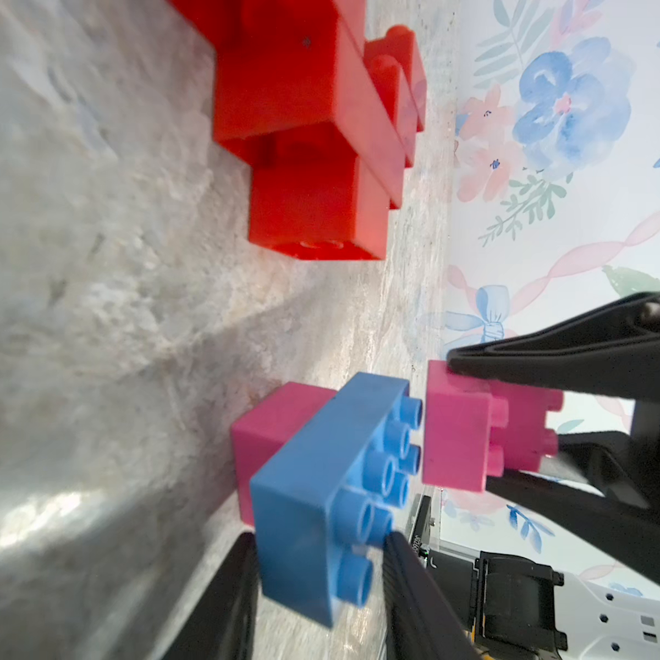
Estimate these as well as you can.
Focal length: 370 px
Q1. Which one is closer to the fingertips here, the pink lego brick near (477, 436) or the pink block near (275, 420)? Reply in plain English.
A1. The answer is the pink block.

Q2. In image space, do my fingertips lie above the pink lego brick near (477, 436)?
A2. No.

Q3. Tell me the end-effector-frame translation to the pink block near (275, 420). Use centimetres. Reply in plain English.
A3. Using the gripper's own axes, the move from the fingertips to the pink block near (275, 420) is 1.3 cm to the left, 2.3 cm up and 1.8 cm forward.

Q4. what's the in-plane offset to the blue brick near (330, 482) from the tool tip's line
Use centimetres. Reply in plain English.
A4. 0.2 cm to the right and 2.9 cm up, roughly.

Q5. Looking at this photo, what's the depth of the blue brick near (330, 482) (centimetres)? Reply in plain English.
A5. It's roughly 7.6 cm from the lens.

